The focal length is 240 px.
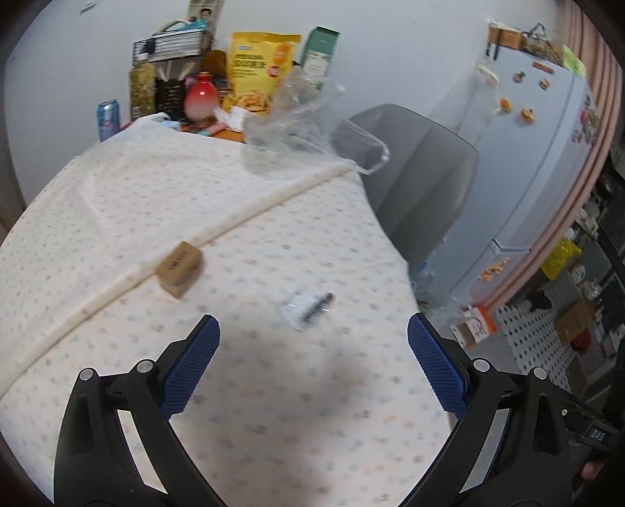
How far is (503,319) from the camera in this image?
4.209 feet

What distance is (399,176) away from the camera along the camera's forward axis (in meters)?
0.679

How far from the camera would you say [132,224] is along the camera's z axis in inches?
9.93

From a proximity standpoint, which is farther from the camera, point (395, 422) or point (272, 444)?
point (395, 422)

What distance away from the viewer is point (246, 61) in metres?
0.497

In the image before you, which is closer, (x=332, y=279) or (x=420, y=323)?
(x=420, y=323)

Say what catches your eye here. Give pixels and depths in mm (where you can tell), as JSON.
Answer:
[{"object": "yellow snack bag", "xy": [258, 70], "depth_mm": 516}, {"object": "white tablecloth", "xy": [242, 410], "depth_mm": 153}, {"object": "clear wrapper", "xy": [307, 307]}, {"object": "brown box", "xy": [180, 268], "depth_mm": 196}, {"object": "grey chair", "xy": [414, 183], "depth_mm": 632}]

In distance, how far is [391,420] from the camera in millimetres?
166

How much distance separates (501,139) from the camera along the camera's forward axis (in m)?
0.688

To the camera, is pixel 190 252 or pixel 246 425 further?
pixel 190 252

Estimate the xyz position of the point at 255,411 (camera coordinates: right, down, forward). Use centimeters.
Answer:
(-4.5, 12.7, 15.5)

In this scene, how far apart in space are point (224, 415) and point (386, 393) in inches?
5.66

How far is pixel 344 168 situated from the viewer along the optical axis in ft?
1.542

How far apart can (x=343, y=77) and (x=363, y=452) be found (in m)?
1.028

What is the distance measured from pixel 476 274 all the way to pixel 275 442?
107.2 centimetres

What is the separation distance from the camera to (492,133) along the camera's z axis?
725mm

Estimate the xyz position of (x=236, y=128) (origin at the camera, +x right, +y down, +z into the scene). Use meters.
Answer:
(-0.191, -0.310, 0.533)

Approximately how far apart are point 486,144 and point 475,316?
0.922m
